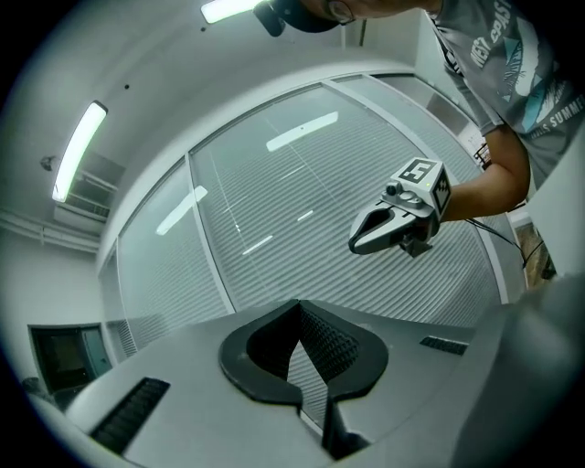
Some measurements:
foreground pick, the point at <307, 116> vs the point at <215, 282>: point at <215, 282>
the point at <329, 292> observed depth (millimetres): 474
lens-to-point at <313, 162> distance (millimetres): 614
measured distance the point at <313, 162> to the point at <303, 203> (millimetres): 224
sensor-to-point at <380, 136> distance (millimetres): 590
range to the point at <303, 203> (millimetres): 574
